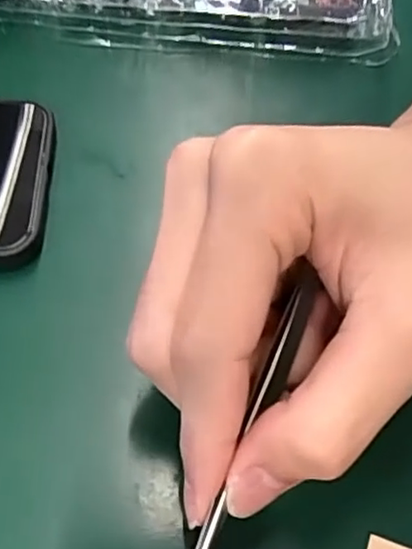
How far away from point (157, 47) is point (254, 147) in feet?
0.553

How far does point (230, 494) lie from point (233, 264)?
0.060 metres

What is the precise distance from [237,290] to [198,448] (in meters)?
0.043

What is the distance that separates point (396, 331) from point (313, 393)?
0.082ft

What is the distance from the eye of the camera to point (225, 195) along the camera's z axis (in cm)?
15.3

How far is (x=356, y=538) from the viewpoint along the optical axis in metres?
0.186

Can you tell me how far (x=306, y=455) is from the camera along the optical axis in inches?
5.95

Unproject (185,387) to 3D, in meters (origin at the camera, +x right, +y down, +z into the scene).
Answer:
(-0.005, 0.028, 0.157)

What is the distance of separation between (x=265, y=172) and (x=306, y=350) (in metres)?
0.063

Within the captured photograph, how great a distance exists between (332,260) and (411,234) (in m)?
0.022

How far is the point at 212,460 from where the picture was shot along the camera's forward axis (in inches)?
6.40

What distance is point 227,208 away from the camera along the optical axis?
0.498 ft

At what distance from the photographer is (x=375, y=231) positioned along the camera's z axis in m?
0.165

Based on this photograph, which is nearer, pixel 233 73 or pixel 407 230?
pixel 407 230

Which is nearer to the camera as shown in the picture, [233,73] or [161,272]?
[161,272]

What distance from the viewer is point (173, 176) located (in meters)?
0.174

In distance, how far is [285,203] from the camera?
0.498 ft

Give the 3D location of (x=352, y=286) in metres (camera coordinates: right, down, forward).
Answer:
(0.037, 0.003, 0.165)

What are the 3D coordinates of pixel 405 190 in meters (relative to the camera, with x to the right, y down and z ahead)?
(0.052, -0.022, 0.168)

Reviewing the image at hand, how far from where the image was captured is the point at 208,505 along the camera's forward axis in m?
0.165
